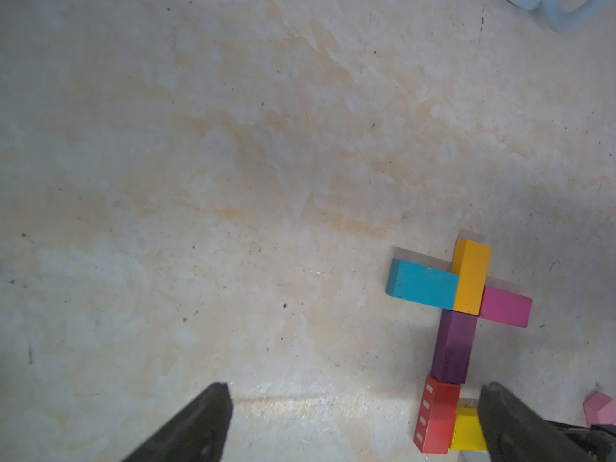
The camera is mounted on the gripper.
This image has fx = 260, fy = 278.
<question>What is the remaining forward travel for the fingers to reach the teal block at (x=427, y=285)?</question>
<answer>11.5 cm</answer>
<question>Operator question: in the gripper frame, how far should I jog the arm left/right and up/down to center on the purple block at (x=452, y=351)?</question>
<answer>9.3 cm right, 9.5 cm down</answer>
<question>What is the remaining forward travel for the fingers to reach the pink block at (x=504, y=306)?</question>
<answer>12.7 cm</answer>
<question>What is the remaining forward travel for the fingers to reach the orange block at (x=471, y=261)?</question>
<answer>13.5 cm</answer>
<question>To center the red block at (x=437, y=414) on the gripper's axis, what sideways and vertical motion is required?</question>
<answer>7.8 cm right, 13.7 cm down</answer>
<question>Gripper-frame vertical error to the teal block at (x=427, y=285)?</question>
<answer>4.1 cm down</answer>
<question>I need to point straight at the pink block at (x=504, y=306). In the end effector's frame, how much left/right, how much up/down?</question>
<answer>14.8 cm right, 7.2 cm down</answer>
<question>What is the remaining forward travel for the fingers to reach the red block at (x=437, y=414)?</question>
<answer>7.3 cm</answer>
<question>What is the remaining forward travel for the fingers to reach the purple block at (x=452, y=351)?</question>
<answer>9.9 cm</answer>
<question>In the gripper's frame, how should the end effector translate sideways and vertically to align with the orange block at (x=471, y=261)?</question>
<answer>11.1 cm right, 3.1 cm down</answer>
